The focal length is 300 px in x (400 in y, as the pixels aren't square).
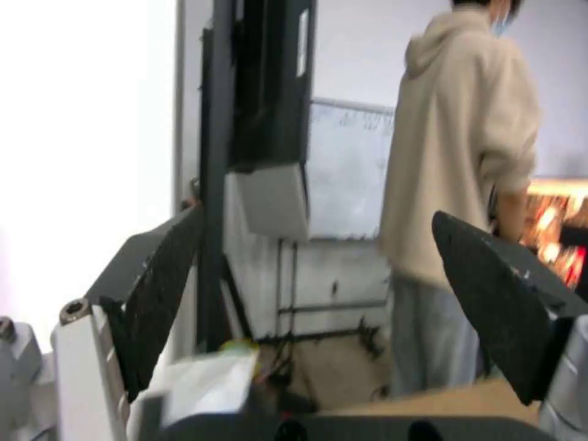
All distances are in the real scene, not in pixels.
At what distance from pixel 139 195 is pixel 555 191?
1815 millimetres

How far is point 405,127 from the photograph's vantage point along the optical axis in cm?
111.5

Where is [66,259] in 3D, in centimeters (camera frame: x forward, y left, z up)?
(46.7, 36.1, -4.5)

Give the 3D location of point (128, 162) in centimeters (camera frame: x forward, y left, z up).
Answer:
(48.8, 27.2, 7.3)

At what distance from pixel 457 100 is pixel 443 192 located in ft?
0.733

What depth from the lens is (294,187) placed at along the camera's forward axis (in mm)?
1673

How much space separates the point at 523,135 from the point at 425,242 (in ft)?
1.181

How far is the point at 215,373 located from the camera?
1.493 feet

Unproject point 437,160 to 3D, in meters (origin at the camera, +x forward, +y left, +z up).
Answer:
(1.004, -0.486, 0.155)

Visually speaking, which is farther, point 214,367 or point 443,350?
point 443,350

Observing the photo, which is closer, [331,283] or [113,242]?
[113,242]

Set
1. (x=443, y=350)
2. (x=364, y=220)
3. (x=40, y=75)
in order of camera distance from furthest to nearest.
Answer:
(x=364, y=220) → (x=443, y=350) → (x=40, y=75)

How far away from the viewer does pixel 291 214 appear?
1.757 m

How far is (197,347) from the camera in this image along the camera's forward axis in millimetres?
716

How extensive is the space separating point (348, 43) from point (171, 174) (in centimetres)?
274.9

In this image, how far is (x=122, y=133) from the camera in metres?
0.483

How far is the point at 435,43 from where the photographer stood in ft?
3.411

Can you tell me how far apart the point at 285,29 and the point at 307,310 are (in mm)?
2710

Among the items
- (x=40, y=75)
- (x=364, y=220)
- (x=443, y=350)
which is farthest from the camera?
(x=364, y=220)

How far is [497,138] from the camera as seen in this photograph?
0.886 m

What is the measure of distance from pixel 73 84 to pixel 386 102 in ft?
9.611

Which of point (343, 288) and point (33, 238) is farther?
point (343, 288)

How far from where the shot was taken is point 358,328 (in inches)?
125.61
